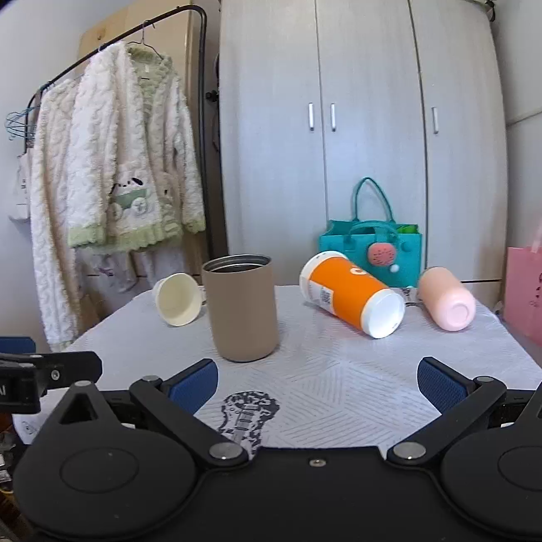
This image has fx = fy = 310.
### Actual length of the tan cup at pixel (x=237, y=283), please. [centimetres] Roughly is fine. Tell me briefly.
Approximately 11 centimeters.

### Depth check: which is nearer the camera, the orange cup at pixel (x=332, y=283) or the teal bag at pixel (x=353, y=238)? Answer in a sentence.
The closer one is the orange cup.

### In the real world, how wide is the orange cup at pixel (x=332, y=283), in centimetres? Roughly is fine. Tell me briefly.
Somewhere near 7 centimeters.

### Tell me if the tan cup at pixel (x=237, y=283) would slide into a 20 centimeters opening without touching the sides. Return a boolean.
True

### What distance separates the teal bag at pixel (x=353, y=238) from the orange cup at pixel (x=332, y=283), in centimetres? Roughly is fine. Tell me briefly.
Looks like 46 centimeters.

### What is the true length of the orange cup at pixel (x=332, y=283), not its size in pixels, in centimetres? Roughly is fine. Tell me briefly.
Probably 15 centimeters.

